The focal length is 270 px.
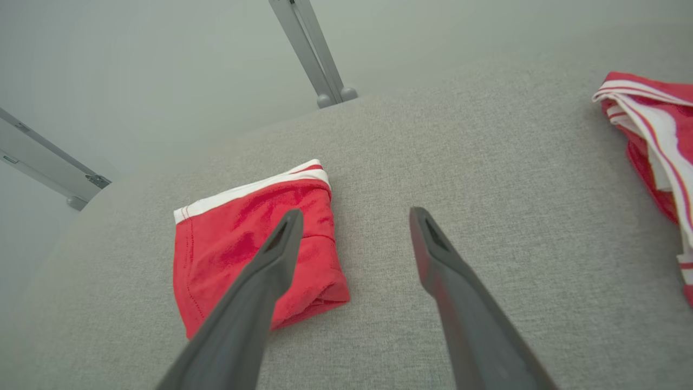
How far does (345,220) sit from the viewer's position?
0.839 feet

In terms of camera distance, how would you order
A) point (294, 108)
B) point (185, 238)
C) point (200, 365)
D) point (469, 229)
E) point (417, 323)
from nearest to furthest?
point (200, 365)
point (417, 323)
point (469, 229)
point (185, 238)
point (294, 108)

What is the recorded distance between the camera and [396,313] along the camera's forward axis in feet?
0.637

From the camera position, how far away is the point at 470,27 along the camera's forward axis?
55.8 centimetres

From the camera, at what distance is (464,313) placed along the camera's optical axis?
0.214 ft

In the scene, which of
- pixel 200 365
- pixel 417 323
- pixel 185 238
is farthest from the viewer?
pixel 185 238

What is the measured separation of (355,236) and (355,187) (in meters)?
0.057

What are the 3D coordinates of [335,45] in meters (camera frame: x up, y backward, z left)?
(0.339, -0.607, 0.020)

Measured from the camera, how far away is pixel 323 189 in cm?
25.1

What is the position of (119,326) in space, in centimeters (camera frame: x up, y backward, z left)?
(-14.7, -28.5, 24.9)

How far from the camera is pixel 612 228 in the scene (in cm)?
17.6

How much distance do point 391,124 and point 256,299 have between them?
0.286 m

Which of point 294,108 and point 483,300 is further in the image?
point 294,108

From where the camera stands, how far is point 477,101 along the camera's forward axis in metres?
0.296

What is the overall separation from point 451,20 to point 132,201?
0.704 m

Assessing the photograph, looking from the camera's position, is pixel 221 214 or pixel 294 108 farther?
pixel 294 108

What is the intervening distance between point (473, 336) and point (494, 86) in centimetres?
32.3

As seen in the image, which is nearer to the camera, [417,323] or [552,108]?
[417,323]

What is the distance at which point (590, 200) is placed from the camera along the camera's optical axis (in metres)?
0.192

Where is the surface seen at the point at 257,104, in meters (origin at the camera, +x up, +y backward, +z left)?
(0.247, -0.742, 0.241)

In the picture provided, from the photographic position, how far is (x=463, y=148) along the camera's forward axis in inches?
10.25

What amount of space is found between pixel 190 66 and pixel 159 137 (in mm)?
324

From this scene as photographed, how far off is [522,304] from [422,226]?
13.3 cm
